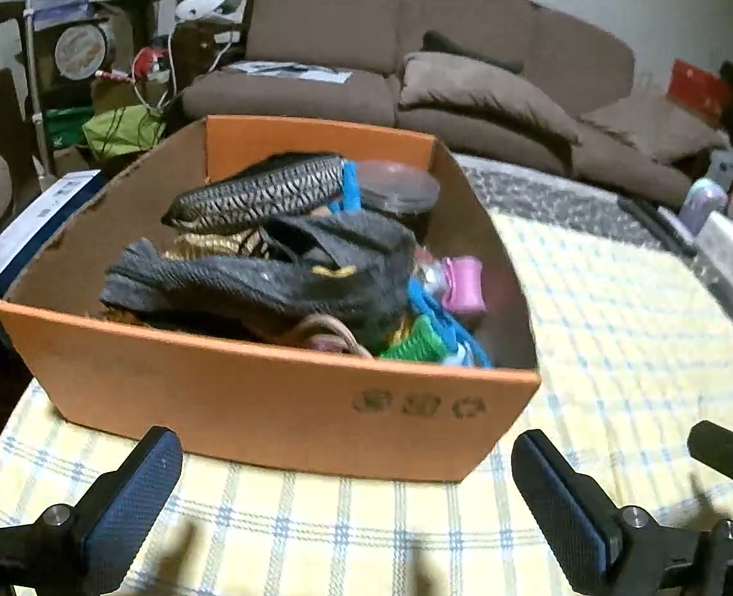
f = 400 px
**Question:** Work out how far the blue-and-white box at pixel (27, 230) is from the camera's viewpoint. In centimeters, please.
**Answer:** About 52.0 cm.

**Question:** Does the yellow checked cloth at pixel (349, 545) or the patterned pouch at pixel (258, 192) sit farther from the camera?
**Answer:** The patterned pouch.

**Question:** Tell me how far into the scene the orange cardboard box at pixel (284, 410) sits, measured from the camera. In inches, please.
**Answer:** About 5.9 in.

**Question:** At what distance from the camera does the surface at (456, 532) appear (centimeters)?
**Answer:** About 17.3 cm.

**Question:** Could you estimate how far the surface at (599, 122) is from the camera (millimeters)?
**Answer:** About 1370 mm.

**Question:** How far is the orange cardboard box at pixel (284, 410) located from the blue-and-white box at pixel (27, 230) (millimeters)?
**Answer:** About 712 mm.

